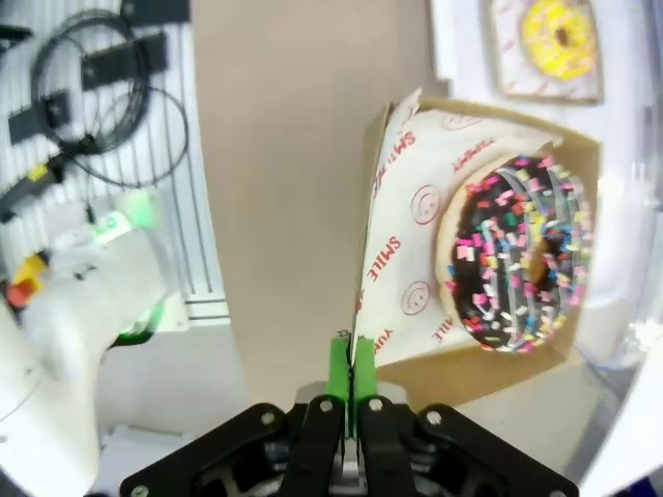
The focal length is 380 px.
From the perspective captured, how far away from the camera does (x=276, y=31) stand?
32.5 cm

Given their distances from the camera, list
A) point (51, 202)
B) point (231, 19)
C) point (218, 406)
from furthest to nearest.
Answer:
point (218, 406) → point (51, 202) → point (231, 19)

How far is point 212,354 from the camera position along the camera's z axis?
1.531 metres

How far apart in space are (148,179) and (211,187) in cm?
20.7

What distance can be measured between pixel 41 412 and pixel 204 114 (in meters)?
0.330

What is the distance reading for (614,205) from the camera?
394 millimetres

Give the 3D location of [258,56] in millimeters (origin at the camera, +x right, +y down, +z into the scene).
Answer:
(-74, -201, 333)

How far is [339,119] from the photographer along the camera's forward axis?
1.180ft

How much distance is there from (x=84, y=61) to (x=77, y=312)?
0.382 meters

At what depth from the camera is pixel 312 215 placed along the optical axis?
395 mm

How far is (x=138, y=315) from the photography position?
0.487 meters

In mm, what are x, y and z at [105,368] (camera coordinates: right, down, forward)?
(-1111, 544, 1547)

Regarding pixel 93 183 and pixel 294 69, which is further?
pixel 93 183

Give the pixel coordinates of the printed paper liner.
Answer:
[399,223]

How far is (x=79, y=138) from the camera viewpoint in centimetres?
47.2

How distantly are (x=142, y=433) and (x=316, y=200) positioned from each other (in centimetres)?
190.6

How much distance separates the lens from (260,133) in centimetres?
36.2

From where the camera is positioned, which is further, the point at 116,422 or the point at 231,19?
the point at 116,422
